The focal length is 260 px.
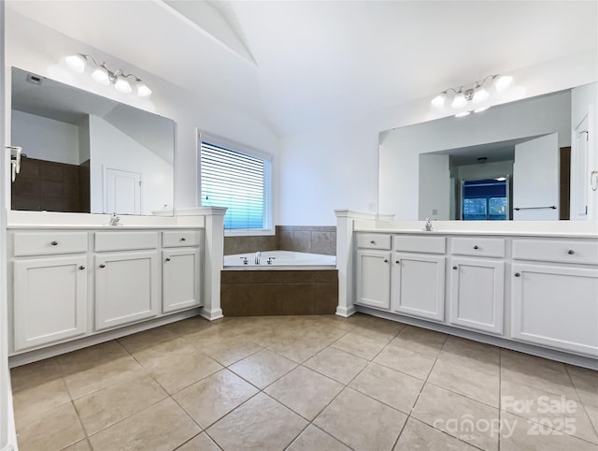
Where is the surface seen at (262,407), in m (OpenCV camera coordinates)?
(-0.18, 0.86, 1.26)

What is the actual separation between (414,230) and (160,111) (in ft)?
8.96

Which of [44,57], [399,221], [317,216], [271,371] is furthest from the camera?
[317,216]

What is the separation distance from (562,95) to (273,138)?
3.03 m

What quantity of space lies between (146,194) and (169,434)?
2.02 meters

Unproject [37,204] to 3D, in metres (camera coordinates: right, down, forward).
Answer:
(-1.88, -0.15, 1.90)

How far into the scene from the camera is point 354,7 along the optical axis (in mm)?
2166

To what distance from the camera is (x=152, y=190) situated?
8.30 feet

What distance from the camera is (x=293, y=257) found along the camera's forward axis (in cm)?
351

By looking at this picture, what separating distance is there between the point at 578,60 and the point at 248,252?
3479 millimetres

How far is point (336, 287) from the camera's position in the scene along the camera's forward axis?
2551 millimetres

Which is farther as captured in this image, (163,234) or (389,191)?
(389,191)

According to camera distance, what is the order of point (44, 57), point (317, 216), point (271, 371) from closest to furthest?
point (271, 371) → point (44, 57) → point (317, 216)

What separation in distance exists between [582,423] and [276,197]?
3387mm

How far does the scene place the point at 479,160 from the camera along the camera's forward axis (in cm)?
237

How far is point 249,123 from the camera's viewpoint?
11.5 ft

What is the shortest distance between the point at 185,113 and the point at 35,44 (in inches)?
45.6

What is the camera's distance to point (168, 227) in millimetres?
2221

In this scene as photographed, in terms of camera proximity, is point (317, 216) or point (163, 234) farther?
point (317, 216)

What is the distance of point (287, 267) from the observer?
8.34 ft

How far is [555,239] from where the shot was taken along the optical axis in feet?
5.56

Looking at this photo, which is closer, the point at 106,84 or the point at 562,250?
the point at 562,250

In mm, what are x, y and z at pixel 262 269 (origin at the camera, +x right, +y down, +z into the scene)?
(-349, 420, 2504)
